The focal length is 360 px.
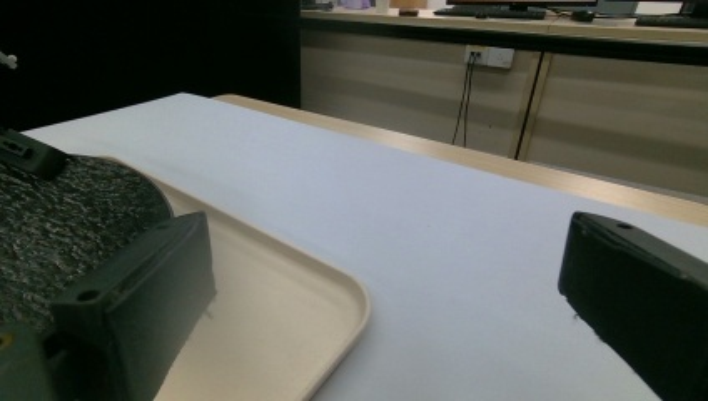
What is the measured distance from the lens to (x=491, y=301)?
0.24m

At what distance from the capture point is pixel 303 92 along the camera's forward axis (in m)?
1.85

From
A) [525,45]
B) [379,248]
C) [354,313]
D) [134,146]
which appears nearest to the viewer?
[354,313]

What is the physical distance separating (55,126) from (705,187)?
1743mm

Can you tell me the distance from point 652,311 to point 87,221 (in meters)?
0.31

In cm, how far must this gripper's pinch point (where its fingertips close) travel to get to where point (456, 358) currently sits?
13.1

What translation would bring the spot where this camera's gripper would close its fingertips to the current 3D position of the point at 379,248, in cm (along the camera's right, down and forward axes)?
(1.3, 2.9, 17.4)

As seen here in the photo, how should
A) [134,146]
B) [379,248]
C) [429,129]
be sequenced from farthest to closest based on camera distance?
[429,129] > [134,146] > [379,248]

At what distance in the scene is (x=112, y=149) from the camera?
448mm

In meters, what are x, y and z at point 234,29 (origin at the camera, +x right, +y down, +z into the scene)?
(-0.392, -0.573, 1.200)

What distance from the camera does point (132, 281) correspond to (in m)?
0.06

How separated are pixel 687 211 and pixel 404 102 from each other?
1.30m

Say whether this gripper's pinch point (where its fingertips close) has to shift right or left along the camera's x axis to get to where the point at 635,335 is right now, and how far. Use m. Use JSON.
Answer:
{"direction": "right", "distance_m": 0.045}

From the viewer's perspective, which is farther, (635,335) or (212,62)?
(212,62)

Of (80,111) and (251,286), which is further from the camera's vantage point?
(80,111)

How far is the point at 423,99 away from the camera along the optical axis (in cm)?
154.7

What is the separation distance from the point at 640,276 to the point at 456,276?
0.654 feet

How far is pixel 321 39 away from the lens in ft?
5.48

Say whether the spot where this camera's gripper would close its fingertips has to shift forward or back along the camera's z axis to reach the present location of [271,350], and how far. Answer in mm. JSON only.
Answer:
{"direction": "forward", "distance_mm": 92}

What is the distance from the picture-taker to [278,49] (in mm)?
1392

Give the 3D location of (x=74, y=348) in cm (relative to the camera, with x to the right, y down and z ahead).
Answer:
(-4.3, 2.3, 5.5)

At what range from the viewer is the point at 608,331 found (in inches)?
2.96

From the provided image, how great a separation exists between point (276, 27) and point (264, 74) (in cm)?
17.8

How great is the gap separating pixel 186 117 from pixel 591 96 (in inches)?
51.32

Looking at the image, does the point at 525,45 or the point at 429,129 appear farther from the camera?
the point at 429,129

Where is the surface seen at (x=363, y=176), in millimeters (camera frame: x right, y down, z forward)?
(11, -27, 391)

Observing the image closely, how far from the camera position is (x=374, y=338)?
0.21 metres
